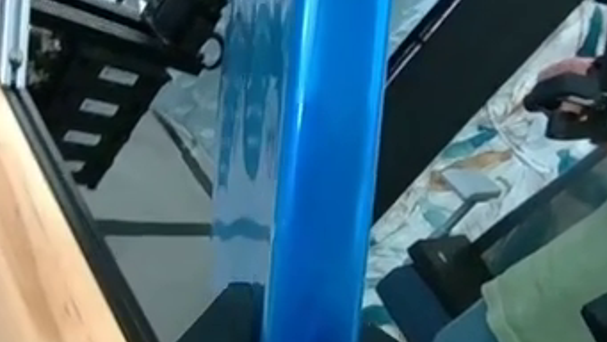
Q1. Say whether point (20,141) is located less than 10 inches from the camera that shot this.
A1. No

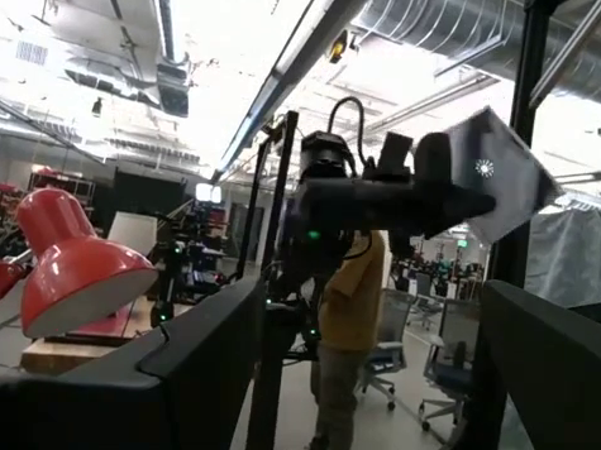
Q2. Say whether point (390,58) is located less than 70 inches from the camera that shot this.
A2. No

